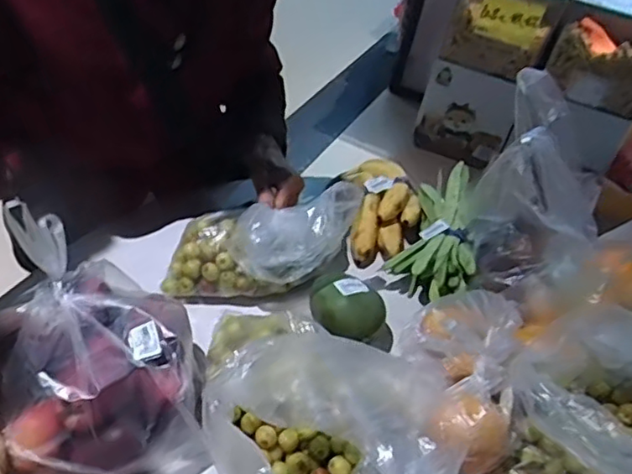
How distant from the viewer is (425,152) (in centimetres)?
287.9

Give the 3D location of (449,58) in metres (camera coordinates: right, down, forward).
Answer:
(0.510, -0.685, 2.480)

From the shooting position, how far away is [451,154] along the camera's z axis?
9.555ft

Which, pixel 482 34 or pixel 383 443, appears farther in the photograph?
pixel 482 34

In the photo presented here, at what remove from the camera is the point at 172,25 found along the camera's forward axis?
2.448 feet

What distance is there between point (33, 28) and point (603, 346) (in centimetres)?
70.8

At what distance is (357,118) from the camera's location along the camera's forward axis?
2873 millimetres

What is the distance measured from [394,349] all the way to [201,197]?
40.0cm

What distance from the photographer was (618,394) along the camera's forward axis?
727 millimetres

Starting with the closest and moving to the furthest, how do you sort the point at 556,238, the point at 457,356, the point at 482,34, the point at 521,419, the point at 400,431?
the point at 400,431 < the point at 521,419 < the point at 457,356 < the point at 556,238 < the point at 482,34

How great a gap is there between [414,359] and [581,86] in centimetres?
199.4

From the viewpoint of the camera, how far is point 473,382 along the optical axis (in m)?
0.686

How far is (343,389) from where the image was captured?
64.9cm

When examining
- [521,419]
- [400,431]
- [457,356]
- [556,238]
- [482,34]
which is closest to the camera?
[400,431]

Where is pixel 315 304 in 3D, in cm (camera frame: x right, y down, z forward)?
(-0.2, 9.0, 80.7)

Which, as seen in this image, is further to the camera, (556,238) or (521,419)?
(556,238)

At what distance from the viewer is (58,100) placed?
746 mm

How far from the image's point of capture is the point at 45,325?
646mm

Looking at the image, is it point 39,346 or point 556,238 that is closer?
point 39,346

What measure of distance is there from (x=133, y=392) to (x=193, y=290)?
0.753 feet

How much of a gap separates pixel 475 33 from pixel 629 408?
190.7cm

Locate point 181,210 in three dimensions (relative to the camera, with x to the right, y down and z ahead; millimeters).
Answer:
(-216, -42, 981)

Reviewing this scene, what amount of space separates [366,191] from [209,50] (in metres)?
0.334
